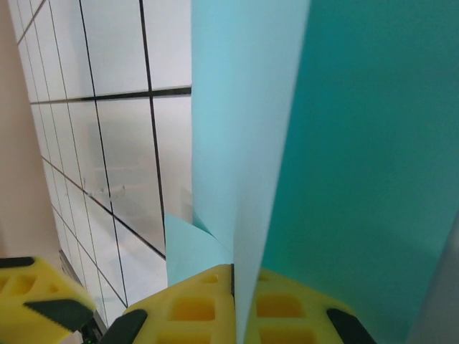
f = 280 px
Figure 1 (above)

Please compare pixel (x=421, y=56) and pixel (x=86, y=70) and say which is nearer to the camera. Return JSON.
{"result": "pixel (x=421, y=56)"}

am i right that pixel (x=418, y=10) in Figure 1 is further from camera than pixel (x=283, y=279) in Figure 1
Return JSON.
{"result": false}

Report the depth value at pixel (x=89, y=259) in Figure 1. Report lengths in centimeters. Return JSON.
{"result_cm": 38.2}

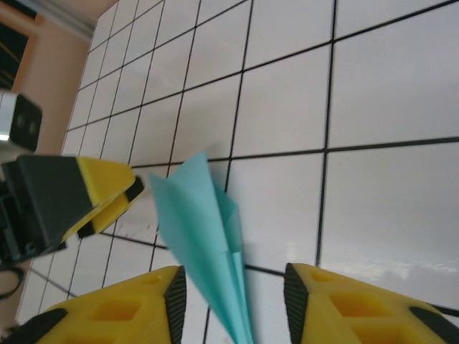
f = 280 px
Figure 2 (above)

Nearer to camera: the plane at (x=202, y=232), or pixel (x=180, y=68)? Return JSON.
{"result": "plane at (x=202, y=232)"}

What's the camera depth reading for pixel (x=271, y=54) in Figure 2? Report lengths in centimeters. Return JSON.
{"result_cm": 28.8}

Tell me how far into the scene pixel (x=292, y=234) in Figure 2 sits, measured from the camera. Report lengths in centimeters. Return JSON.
{"result_cm": 22.6}

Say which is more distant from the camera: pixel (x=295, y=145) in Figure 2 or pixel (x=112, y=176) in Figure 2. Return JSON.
{"result": "pixel (x=295, y=145) in Figure 2"}

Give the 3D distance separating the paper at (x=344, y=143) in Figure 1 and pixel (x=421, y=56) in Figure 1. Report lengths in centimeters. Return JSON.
{"result_cm": 2.5}

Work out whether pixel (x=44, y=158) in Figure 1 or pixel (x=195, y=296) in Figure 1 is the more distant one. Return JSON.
{"result": "pixel (x=44, y=158) in Figure 1"}

